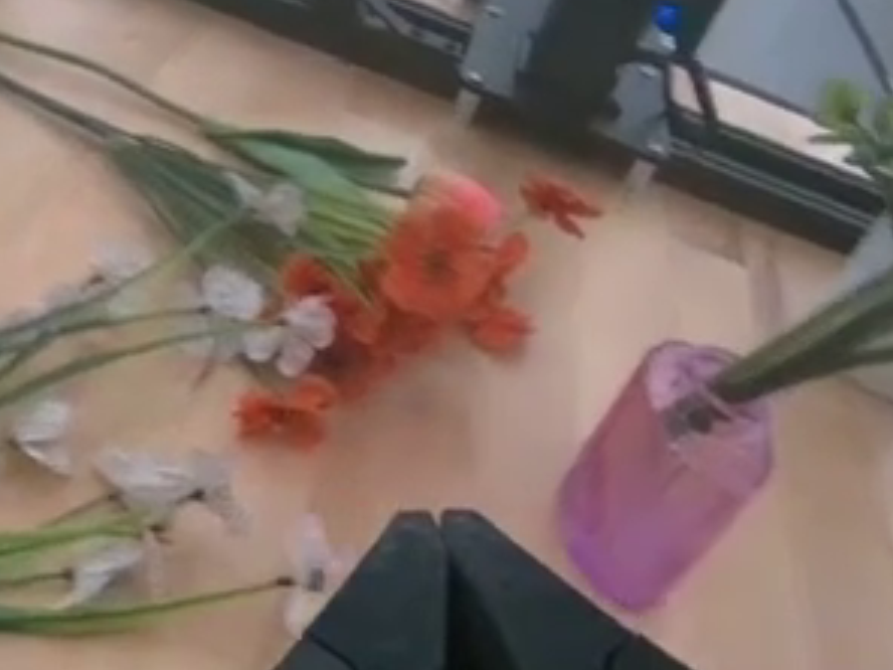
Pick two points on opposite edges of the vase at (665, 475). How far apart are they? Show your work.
Actual span ~ 5.1 cm
Endpoints: (594, 428), (732, 520)
Span in the image = sqrt((732 - 594)**2 + (520 - 428)**2) = 166 px
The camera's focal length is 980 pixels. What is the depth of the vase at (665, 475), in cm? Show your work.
Distance = focal length * actual span / span in the image = 980 * 5.1 / 166 = 30.1 cm
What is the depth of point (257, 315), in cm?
36.5
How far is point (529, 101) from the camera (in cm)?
54.8
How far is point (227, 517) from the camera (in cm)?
28.9
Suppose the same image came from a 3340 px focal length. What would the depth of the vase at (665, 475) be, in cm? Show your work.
Distance = focal length * actual span / span in the image = 3340 * 5.1 / 166 = 102.6 cm
